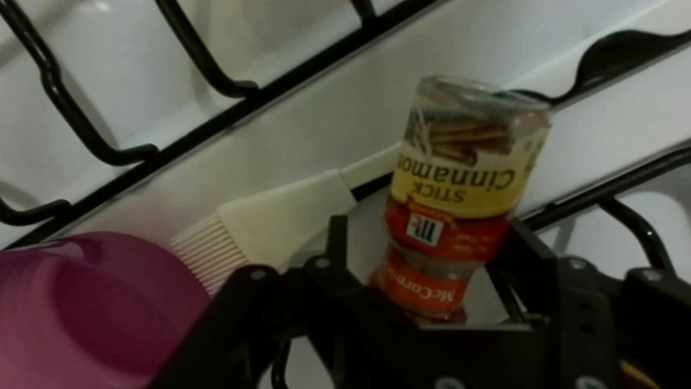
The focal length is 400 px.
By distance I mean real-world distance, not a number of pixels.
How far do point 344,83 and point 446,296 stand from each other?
10.2 centimetres

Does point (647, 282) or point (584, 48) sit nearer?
point (647, 282)

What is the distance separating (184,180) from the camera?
0.20m

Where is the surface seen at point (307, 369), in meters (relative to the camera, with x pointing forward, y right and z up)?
(0.237, -0.025, -0.103)

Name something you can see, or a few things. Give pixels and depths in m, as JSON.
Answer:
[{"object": "jar", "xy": [458, 194], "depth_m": 0.139}, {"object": "cup", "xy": [108, 308], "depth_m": 0.220}, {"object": "brush", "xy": [286, 211], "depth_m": 0.195}]

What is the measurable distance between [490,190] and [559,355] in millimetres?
70

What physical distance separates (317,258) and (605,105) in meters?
0.15

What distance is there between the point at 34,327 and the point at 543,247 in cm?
25.0

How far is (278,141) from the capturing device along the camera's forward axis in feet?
0.62

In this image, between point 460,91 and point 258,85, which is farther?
point 258,85

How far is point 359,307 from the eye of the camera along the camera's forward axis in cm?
9.4

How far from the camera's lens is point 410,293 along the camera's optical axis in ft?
0.53

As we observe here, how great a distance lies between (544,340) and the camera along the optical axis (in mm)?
92

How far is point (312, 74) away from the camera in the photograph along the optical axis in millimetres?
179

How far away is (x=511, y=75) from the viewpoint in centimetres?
17.1

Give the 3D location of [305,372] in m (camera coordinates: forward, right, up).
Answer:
(0.238, -0.026, -0.106)

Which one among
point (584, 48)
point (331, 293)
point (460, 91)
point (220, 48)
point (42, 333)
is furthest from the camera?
point (42, 333)

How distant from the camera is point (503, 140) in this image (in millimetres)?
128
